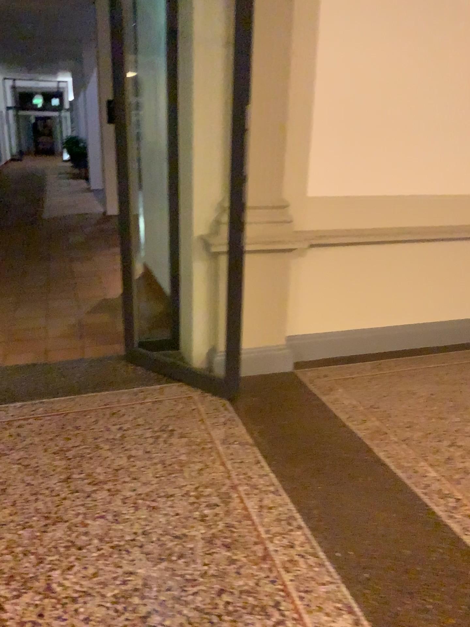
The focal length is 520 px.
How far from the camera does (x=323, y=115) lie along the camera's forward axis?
317 centimetres

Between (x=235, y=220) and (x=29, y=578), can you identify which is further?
(x=235, y=220)

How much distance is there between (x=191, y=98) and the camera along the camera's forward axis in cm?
294

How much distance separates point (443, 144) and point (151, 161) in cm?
253

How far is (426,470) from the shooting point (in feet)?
7.91

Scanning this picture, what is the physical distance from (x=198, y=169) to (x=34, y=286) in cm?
266

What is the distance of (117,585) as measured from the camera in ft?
5.70

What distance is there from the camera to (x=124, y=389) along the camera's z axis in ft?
10.1

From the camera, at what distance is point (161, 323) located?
4145mm

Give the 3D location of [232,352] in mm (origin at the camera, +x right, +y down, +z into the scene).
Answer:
(-8, 257, 2918)

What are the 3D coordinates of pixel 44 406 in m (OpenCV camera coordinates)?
(-1.03, 0.54, 2.84)

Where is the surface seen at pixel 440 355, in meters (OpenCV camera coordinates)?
(1.49, 0.35, 3.77)

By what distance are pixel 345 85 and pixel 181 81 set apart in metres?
1.00

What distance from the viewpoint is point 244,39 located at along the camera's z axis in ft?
9.25

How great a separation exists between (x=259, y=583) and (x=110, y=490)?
2.51 feet

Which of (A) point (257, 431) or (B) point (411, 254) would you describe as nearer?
(A) point (257, 431)

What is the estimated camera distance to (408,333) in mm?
3846

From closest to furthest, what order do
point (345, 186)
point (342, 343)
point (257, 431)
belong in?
point (257, 431) < point (345, 186) < point (342, 343)

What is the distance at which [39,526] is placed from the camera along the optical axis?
1982 millimetres

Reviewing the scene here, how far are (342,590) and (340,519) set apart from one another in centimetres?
35

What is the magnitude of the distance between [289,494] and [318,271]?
1686mm

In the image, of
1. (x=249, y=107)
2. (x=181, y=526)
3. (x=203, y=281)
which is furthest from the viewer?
(x=203, y=281)

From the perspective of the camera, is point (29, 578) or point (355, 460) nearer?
point (29, 578)
